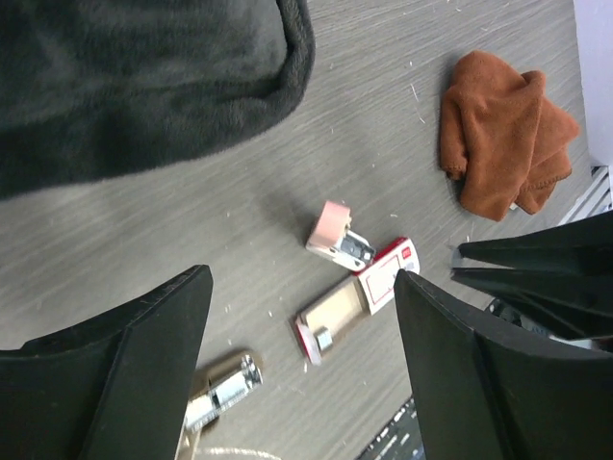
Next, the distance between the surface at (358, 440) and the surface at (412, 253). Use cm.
17.4
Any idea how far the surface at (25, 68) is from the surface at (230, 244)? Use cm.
15.5
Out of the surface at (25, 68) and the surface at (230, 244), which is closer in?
surface at (25, 68)
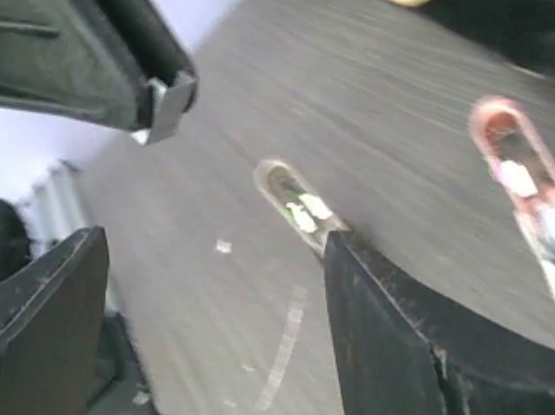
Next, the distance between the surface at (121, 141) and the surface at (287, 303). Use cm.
39.0
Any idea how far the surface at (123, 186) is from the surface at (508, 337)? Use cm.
61.5
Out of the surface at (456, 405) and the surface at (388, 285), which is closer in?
surface at (456, 405)
